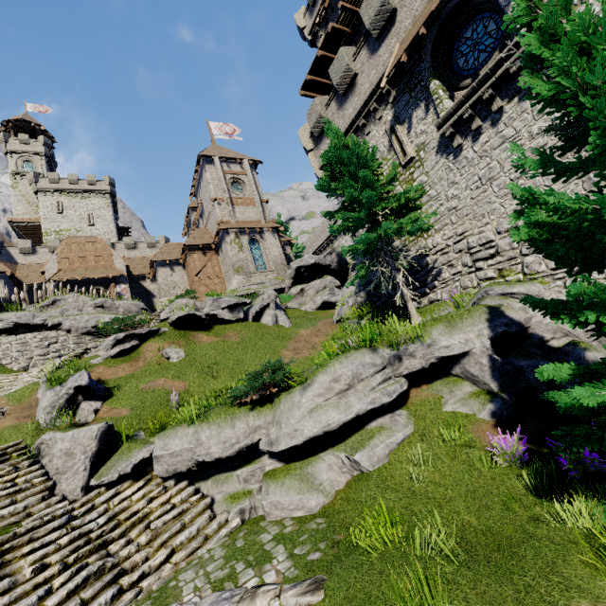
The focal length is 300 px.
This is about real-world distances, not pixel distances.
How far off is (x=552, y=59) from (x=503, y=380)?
604 centimetres

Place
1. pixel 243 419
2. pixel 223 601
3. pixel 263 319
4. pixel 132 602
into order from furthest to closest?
pixel 263 319, pixel 243 419, pixel 132 602, pixel 223 601

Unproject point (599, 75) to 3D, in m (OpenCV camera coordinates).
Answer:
(3.06, -2.35, 3.12)

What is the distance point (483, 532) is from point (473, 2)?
17424 millimetres

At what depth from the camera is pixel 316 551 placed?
16.9 feet

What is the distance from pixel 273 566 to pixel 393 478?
2693 millimetres

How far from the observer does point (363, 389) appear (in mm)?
7406

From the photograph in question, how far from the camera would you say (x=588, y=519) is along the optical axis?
399cm

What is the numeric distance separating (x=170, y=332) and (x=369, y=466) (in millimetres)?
14051

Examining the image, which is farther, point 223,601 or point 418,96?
point 418,96

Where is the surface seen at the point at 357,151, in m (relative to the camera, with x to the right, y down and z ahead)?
(2.17, -6.01, 12.06)

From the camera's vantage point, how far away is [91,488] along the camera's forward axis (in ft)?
27.5

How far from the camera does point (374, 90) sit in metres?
15.6

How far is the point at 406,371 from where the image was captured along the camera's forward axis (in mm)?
7727

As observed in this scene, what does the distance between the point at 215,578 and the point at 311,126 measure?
21763mm

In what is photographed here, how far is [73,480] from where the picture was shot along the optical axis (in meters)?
8.29

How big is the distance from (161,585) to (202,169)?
1389 inches

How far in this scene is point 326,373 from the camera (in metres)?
7.79

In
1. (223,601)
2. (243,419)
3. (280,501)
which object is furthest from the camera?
(243,419)

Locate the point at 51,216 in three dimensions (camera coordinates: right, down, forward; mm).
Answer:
(-39773, -13707, 47938)

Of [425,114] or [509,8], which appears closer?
[509,8]

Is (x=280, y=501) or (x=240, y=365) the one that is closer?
(x=280, y=501)

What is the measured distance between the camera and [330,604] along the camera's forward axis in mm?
3896
